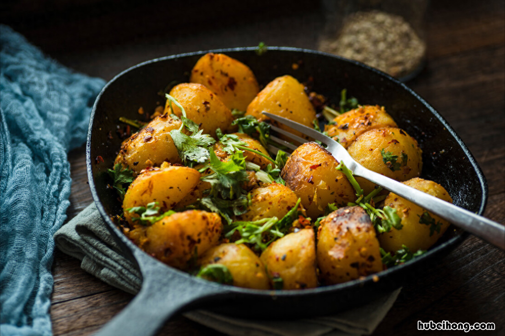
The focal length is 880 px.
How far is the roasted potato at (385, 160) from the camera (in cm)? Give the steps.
Endpoints: (355, 176), (421, 153)
Real span ≈ 4.7 cm
Apparent span = √((421 − 355)² + (176 − 153)²) = 70 px
Distance from the camera = focal length × real span / apparent span = 880 × 4.7 / 70 = 59.1 cm
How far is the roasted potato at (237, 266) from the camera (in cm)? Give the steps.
Endpoints: (198, 262), (266, 272)
Real span ≈ 4.0 cm
Apparent span = √((266 − 198)² + (272 − 262)²) = 69 px
Distance from the camera = focal length × real span / apparent span = 880 × 4.0 / 69 = 51.0 cm
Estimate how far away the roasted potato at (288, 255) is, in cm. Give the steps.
Endpoints: (302, 228), (302, 288)
Real span ≈ 3.5 cm
Apparent span = 288 − 228 = 60 px
Distance from the camera = focal length × real span / apparent span = 880 × 3.5 / 60 = 51.3 cm
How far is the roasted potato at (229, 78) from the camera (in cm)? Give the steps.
Endpoints: (198, 60), (253, 98)
Real span ≈ 4.9 cm
Apparent span = √((253 − 198)² + (98 − 60)²) = 67 px
Distance from the camera = focal length × real span / apparent span = 880 × 4.9 / 67 = 64.4 cm
